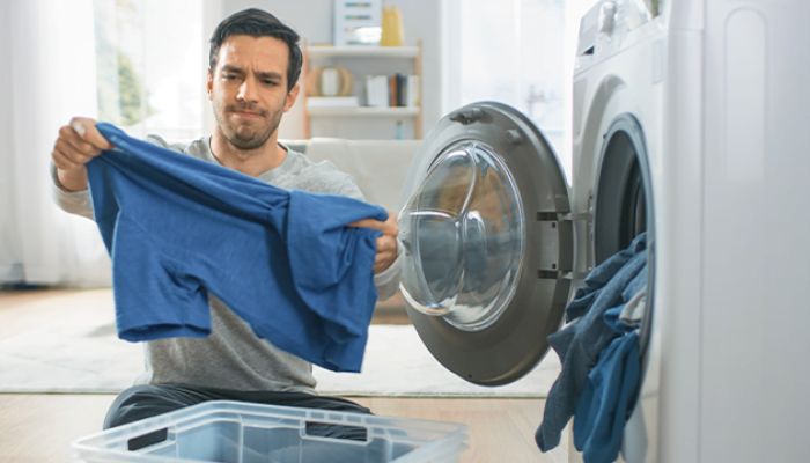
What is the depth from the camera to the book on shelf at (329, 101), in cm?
567.6
